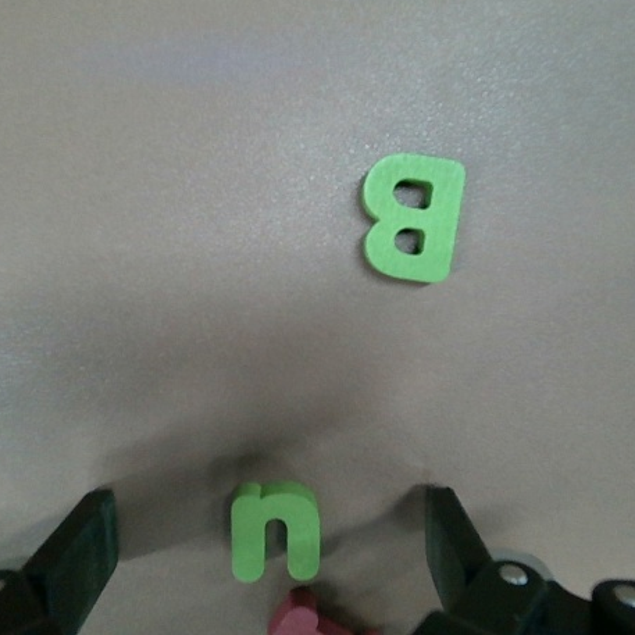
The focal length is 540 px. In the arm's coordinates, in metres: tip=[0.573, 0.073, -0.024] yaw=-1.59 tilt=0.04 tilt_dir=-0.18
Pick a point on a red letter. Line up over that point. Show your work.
Red letter: pixel (304, 614)
Spot straight below the gripper: (271, 499)
Offset right in the image ≈ 0.009 m
Offset up in the image ≈ -0.020 m
Image right, in the arm's axes = (cos(yaw), sin(yaw)) = (cos(-1.59), sin(-1.59)) = (-0.019, -1.000)
Image up, in the arm's axes = (-sin(yaw), cos(yaw)) = (1.000, -0.019)
Move = offset right × image right + offset up × image up = 0.009 × (-0.019, -1.000) + (-0.020) × (1.000, -0.019) = (-0.020, -0.009) m
Goal = tip + move = (0.573, 0.073) + (-0.020, -0.009) = (0.553, 0.064) m
Distance to move = √((-0.020)² + (-0.009)²) = 0.022 m
Lined up already (within 0.02 m)? 0.022 ≥ 0.02, so no
